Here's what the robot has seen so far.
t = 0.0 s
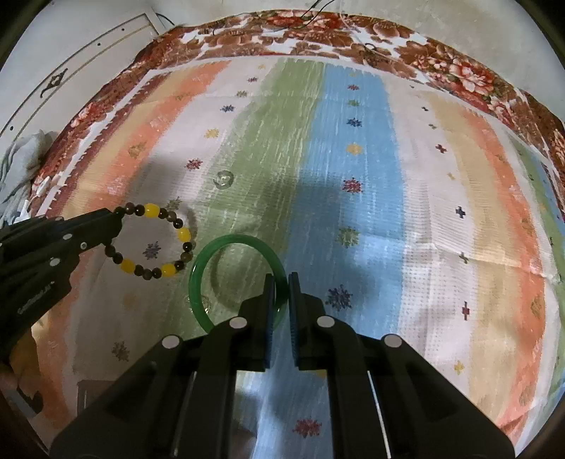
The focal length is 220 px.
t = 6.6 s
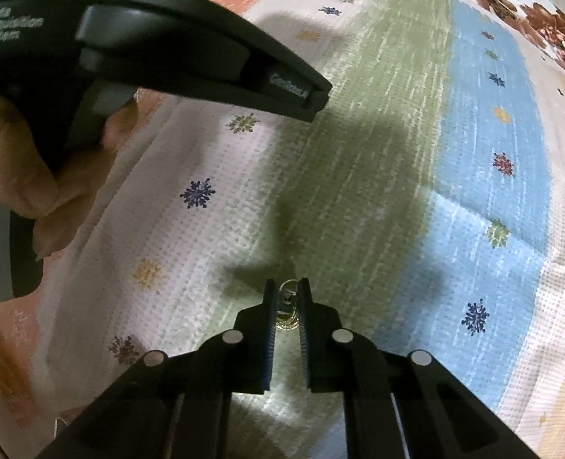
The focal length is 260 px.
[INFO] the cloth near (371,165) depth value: 14.7 cm
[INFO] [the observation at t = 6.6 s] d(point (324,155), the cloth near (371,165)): 3.0 cm
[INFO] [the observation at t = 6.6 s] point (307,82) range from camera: 6.2 cm
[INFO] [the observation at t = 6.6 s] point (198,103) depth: 17.6 cm
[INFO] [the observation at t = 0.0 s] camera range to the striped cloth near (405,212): 20.3 cm
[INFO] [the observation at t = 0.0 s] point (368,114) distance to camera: 28.0 cm
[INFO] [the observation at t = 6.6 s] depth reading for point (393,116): 15.5 cm
